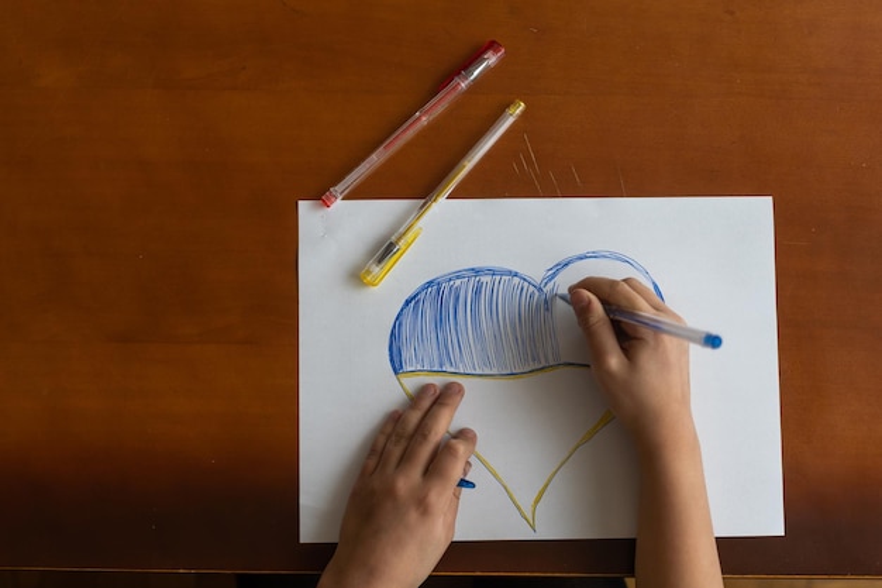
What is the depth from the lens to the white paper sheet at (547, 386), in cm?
53.3
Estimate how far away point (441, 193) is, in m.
0.533
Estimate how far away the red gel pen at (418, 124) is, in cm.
53.7
